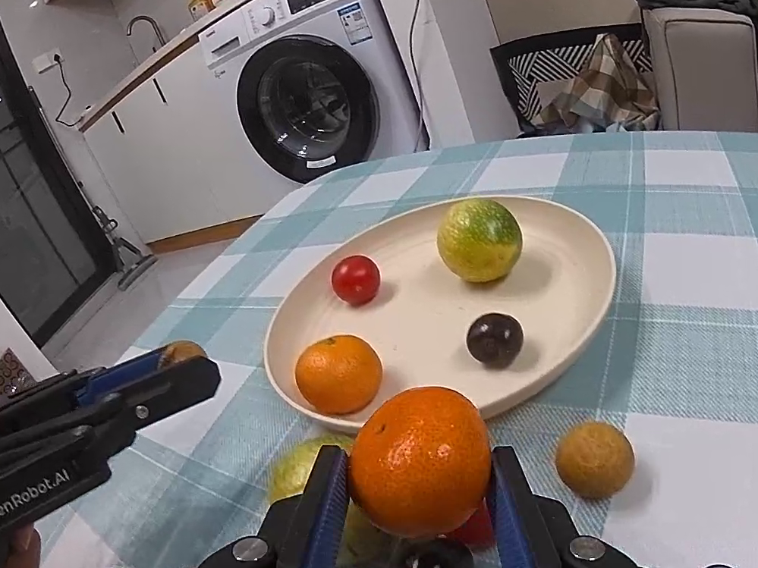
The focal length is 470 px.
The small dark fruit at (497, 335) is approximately 2.6 cm in width.
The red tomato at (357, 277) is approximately 3.1 cm in width.
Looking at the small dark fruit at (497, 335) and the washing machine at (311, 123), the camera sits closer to the small dark fruit.
